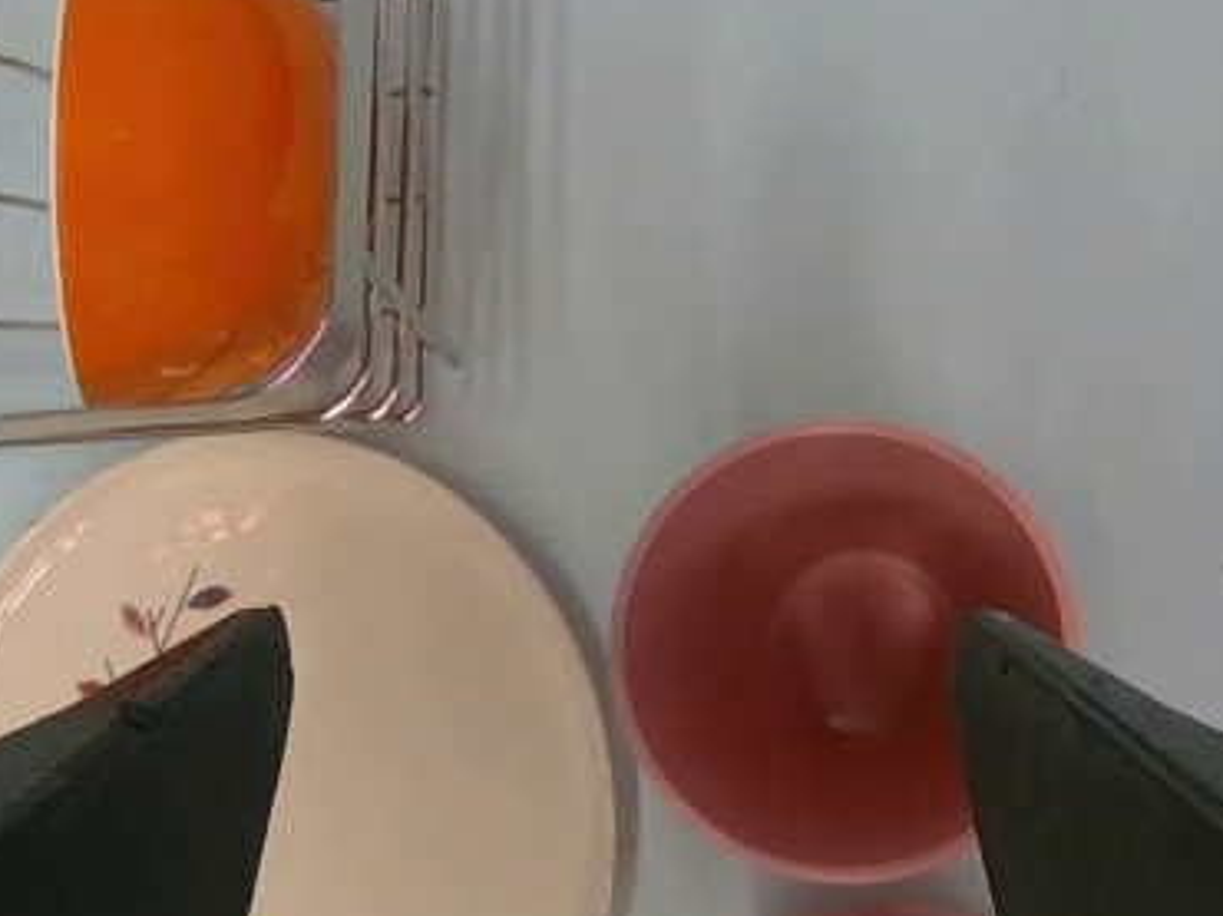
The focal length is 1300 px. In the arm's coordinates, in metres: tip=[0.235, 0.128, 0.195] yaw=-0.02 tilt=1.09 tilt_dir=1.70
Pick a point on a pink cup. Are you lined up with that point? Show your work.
Pink cup: at (798, 586)
Where the gripper would land, going straight down: (819, 688)
Offset right in the picture ≈ -0.003 m
Offset up in the picture ≈ 0.025 m
Picture right, in the arm's axes = (cos(yaw), sin(yaw)) = (cos(-0.02), sin(-0.02)) = (1.000, -0.020)
Picture up, in the arm's axes = (-sin(yaw), cos(yaw)) = (0.020, 1.000)
Move = offset right × picture right + offset up × picture up = -0.003 × (1.000, -0.020) + 0.025 × (0.020, 1.000) = (-0.003, 0.025) m
Goal = tip + move = (0.235, 0.128) + (-0.003, 0.025) = (0.232, 0.153) m
Distance to move = √((-0.003)² + 0.025²) = 0.025 m
Lined up (within 0.02 m)? 0.025 ≥ 0.02, so no
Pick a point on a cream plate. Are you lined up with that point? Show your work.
Cream plate: at (431, 911)
Where the gripper would land, going straight down: (819, 688)
Offset right in the picture ≈ -0.101 m
Offset up in the picture ≈ -0.055 m
Picture right, in the arm's axes = (cos(yaw), sin(yaw)) = (cos(-0.02), sin(-0.02)) = (1.000, -0.020)
Picture up, in the arm's axes = (-sin(yaw), cos(yaw)) = (0.020, 1.000)
Move = offset right × picture right + offset up × picture up = -0.101 × (1.000, -0.020) + (-0.055) × (0.020, 1.000) = (-0.102, -0.053) m
Goal = tip + move = (0.235, 0.128) + (-0.102, -0.053) = (0.133, 0.075) m
Distance to move = √((-0.102)² + (-0.053)²) = 0.115 m
Lined up (within 0.02 m)? 0.115 ≥ 0.02, so no
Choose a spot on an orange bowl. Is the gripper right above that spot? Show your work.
Orange bowl: at (196, 74)
Where the gripper would land, going straight down: (819, 688)
Offset right in the picture ≈ -0.093 m
Offset up in the picture ≈ 0.109 m
Picture right, in the arm's axes = (cos(yaw), sin(yaw)) = (cos(-0.02), sin(-0.02)) = (1.000, -0.020)
Picture up, in the arm's axes = (-sin(yaw), cos(yaw)) = (0.020, 1.000)
Move = offset right × picture right + offset up × picture up = -0.093 × (1.000, -0.020) + 0.109 × (0.020, 1.000) = (-0.091, 0.111) m
Goal = tip + move = (0.235, 0.128) + (-0.091, 0.111) = (0.144, 0.239) m
Distance to move = √((-0.091)² + 0.111²) = 0.144 m
Lined up (within 0.02 m)? 0.144 ≥ 0.02, so no
